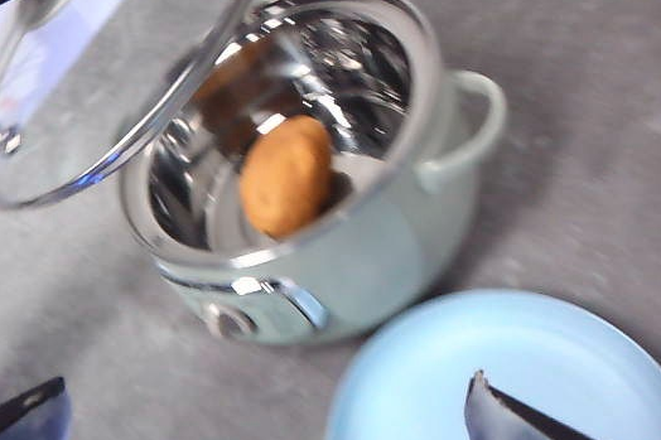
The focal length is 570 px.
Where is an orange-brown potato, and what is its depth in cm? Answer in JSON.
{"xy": [285, 174], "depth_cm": 39.5}
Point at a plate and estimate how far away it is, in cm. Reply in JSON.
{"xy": [450, 424], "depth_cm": 36.0}
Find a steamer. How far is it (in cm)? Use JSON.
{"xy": [361, 255], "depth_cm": 33.5}
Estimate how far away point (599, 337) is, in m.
0.334
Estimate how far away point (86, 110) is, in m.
0.763
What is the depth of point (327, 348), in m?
0.431
